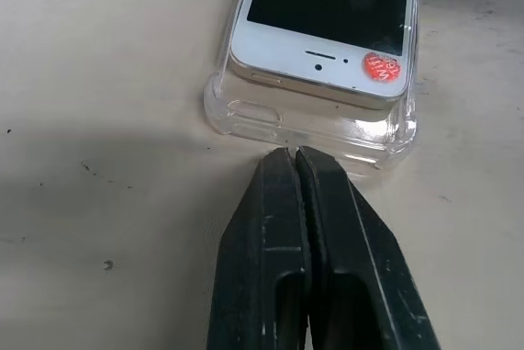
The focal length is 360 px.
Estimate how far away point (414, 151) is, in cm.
10.9
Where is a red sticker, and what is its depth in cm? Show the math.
Position in the image: (381, 68)
Edges: (363, 63), (399, 74)
Apparent span = sqrt((399 - 363)**2 + (74 - 63)**2) = 38 px
Physical span ~ 1.1 cm
Distance from the camera = focal length * physical span / apparent span = 360 * 1.1 / 38 = 10.4 cm
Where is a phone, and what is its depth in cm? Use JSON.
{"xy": [301, 42], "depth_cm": 11.1}
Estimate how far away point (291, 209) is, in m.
0.069
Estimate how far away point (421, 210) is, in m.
0.100
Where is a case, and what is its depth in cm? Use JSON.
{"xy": [368, 140], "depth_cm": 10.7}
